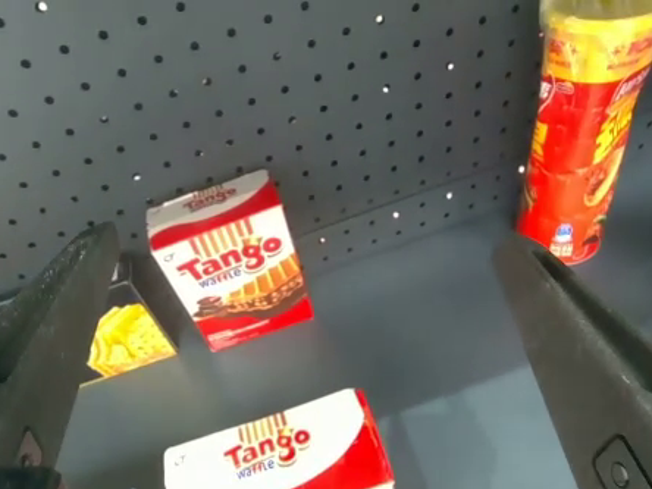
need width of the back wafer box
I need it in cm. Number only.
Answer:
9.7
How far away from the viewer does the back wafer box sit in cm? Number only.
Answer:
36.7
